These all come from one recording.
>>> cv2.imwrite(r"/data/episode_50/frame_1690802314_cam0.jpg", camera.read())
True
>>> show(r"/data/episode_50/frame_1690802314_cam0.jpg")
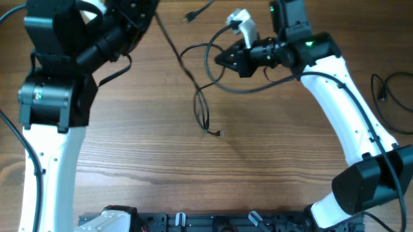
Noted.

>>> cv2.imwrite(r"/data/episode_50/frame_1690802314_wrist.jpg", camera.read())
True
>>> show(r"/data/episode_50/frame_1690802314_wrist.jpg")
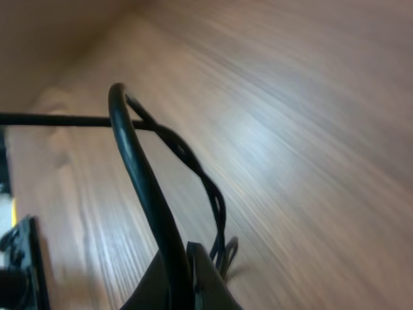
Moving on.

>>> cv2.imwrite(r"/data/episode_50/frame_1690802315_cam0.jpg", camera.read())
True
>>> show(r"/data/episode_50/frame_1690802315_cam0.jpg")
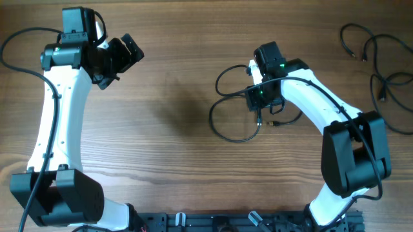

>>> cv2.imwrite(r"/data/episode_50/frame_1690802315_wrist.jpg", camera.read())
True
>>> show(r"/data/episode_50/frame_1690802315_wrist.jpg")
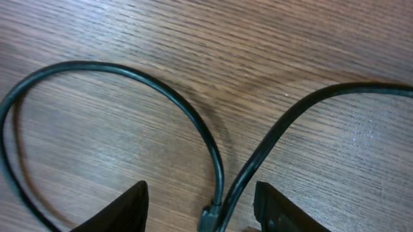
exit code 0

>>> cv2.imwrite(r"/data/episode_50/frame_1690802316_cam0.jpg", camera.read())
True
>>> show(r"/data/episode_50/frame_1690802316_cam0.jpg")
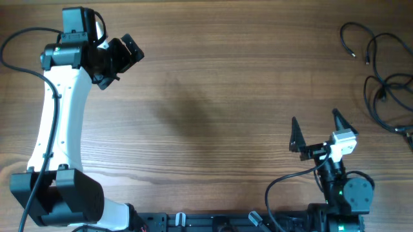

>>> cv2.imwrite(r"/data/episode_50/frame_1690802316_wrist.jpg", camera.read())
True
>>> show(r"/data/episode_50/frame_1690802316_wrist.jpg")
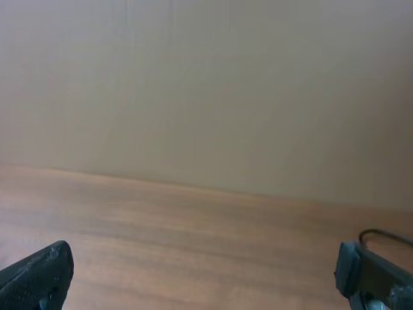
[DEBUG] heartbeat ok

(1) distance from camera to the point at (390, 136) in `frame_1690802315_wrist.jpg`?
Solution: 118 mm from the camera.
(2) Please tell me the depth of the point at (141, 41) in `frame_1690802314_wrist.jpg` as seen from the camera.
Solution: Approximately 653 mm.
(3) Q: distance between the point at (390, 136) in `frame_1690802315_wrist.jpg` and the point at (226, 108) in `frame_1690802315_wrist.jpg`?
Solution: Just about 95 mm.
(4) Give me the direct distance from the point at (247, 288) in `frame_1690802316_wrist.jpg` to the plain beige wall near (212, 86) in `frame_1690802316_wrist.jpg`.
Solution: Roughly 394 mm.
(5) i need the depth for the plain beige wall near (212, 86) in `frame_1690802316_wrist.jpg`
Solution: 595 mm.
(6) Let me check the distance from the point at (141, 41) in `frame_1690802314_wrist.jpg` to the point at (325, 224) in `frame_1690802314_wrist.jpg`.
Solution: That's roughly 560 mm.
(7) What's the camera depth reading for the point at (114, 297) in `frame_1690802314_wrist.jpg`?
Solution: That's 396 mm.
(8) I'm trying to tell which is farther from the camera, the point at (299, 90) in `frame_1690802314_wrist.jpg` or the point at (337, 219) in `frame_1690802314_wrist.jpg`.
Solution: The farther one is the point at (299, 90) in `frame_1690802314_wrist.jpg`.
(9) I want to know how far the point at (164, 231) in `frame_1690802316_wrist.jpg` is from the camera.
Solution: The camera is 506 mm from the point at (164, 231) in `frame_1690802316_wrist.jpg`.
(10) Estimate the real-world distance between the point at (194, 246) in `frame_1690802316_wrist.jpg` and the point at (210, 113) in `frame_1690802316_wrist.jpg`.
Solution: It's about 287 mm.
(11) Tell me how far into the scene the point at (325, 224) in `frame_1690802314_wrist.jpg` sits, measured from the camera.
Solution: Around 325 mm.
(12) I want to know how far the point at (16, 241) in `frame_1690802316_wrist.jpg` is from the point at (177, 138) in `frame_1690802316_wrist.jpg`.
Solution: Roughly 360 mm in a straight line.
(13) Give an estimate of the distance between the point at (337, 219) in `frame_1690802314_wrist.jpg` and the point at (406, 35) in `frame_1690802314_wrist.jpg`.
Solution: Around 261 mm, point to point.
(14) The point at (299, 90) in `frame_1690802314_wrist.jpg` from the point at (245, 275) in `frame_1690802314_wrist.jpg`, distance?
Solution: Just about 265 mm.
